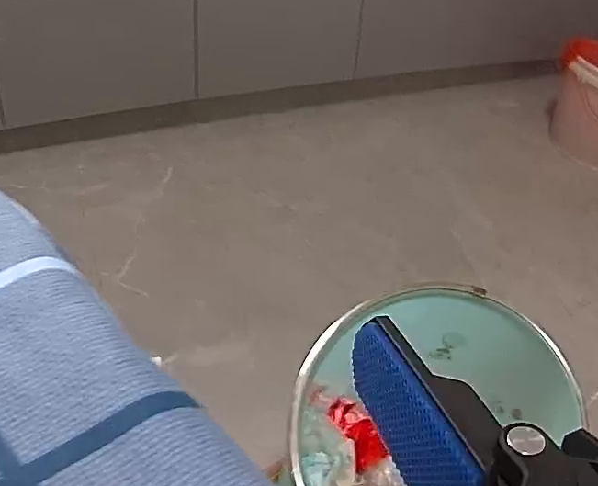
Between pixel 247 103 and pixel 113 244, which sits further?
pixel 247 103

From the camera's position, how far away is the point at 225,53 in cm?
117.2

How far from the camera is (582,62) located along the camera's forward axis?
4.004 ft

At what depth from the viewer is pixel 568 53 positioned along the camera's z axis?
129.4 centimetres

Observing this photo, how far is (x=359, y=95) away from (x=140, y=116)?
0.570 m

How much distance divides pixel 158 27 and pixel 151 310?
22.69 inches

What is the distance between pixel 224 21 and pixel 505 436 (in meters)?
1.161

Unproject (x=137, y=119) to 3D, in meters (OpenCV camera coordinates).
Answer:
(-0.356, -0.274, 1.205)

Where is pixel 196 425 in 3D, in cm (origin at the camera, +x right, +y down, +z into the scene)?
(-3.9, 7.6, 22.6)

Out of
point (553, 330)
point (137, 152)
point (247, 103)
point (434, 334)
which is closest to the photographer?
point (434, 334)

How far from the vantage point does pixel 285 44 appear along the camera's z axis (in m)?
1.222

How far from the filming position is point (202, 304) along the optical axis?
91.1 cm

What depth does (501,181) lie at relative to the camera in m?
1.268

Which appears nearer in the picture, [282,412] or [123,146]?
[282,412]

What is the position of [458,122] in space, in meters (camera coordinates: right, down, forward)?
(0.430, -0.296, 1.429)

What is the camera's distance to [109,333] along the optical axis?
9.88 inches

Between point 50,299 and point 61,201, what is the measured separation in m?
0.859

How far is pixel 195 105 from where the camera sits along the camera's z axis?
4.079 ft

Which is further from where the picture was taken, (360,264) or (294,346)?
(360,264)

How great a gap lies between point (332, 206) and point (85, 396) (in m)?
0.931

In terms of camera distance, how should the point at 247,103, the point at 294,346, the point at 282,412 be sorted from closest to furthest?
the point at 282,412 < the point at 294,346 < the point at 247,103

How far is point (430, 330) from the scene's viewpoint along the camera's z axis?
442 millimetres

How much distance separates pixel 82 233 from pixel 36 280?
0.771 meters
